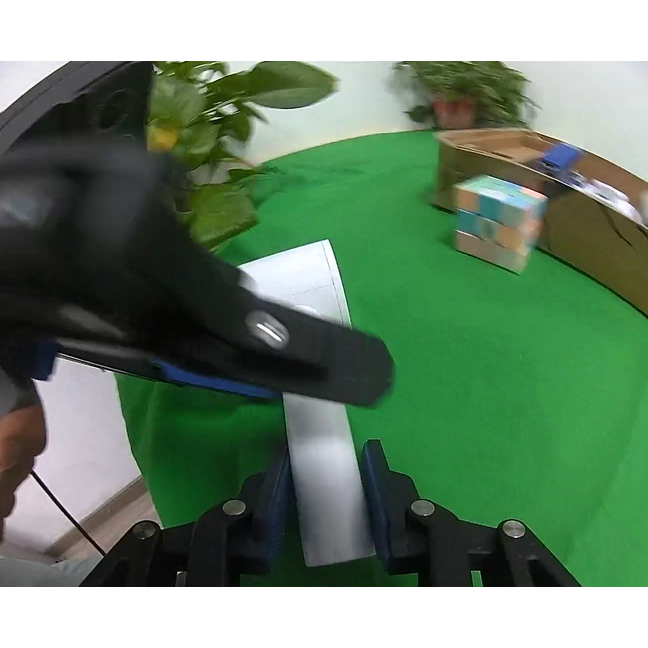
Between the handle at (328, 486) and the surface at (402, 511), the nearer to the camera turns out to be the surface at (402, 511).
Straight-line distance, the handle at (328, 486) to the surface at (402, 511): 0.031 m.
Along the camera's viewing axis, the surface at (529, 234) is 0.204 m out.
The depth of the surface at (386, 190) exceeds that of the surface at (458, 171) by 0.119 m.
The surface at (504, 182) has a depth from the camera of 0.221 m.
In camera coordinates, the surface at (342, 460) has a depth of 0.103 m.
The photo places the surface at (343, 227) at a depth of 0.306 m.
